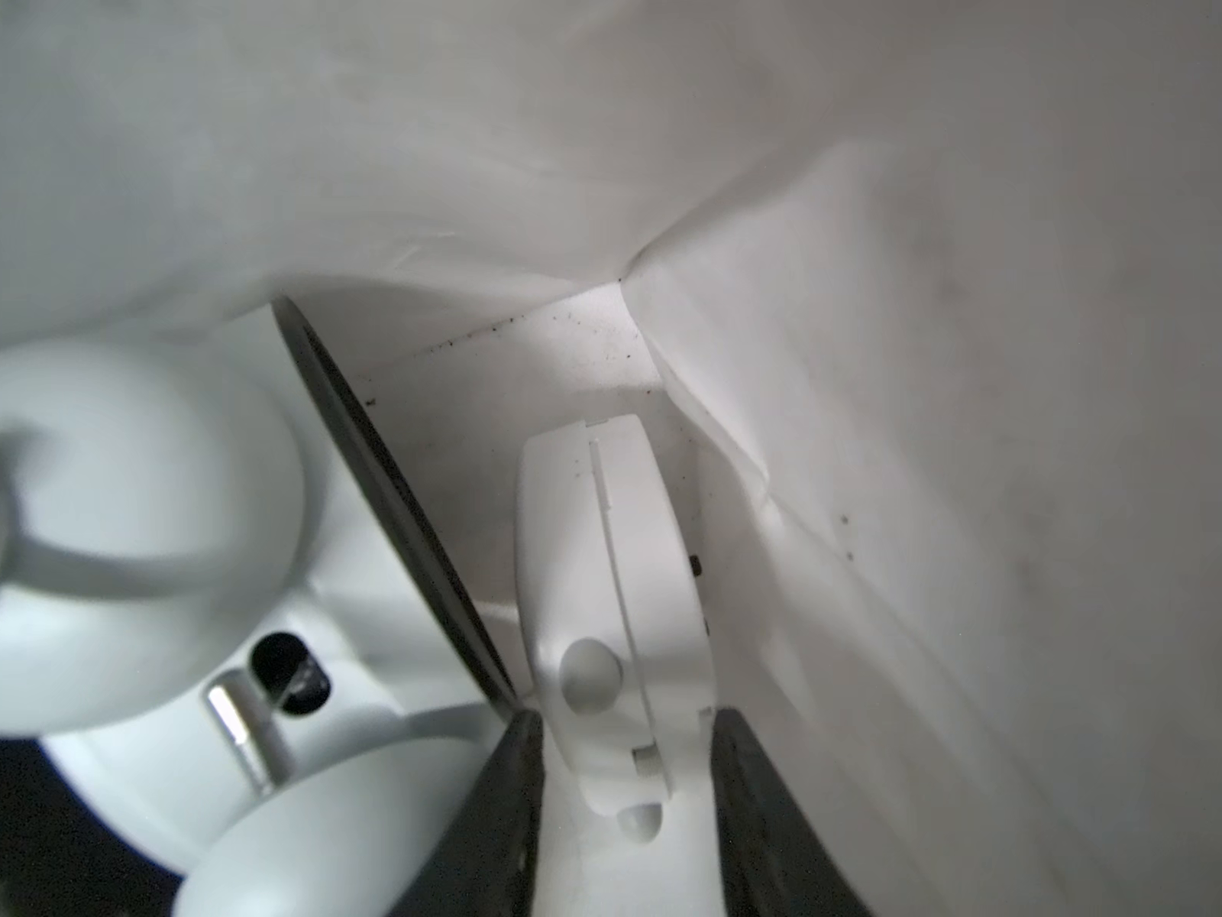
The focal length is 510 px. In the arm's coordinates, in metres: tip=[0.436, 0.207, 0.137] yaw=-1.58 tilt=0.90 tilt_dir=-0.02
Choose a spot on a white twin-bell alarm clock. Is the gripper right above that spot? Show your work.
White twin-bell alarm clock: at (92, 515)
Spot straight below the gripper: (613, 733)
Gap right in the picture ≈ -0.070 m
Gap up in the picture ≈ 0.025 m
Picture right, in the arm's axes = (cos(yaw), sin(yaw)) = (cos(-1.58), sin(-1.58)) = (-0.009, -1.000)
Picture up, in the arm's axes = (-sin(yaw), cos(yaw)) = (1.000, -0.009)
Move = gap right × picture right + gap up × picture up = -0.070 × (-0.009, -1.000) + 0.025 × (1.000, -0.009) = (0.026, 0.070) m
Goal = tip + move = (0.436, 0.207) + (0.026, 0.070) = (0.462, 0.277) m
Distance to move = √(0.026² + 0.070²) = 0.075 m
Lined up (within 0.02 m)? 0.075 ≥ 0.02, so no
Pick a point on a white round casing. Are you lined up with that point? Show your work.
White round casing: at (602, 588)
Spot straight below the gripper: (613, 733)
Gap right in the picture ≈ -0.003 m
Gap up in the picture ≈ 0.028 m
Picture right, in the arm's axes = (cos(yaw), sin(yaw)) = (cos(-1.58), sin(-1.58)) = (-0.009, -1.000)
Picture up, in the arm's axes = (-sin(yaw), cos(yaw)) = (1.000, -0.009)
Move = gap right × picture right + gap up × picture up = -0.003 × (-0.009, -1.000) + 0.028 × (1.000, -0.009) = (0.028, 0.003) m
Goal = tip + move = (0.436, 0.207) + (0.028, 0.003) = (0.464, 0.210) m
Distance to move = √(0.028² + 0.003²) = 0.028 m
Lined up (within 0.02 m)? 0.028 ≥ 0.02, so no
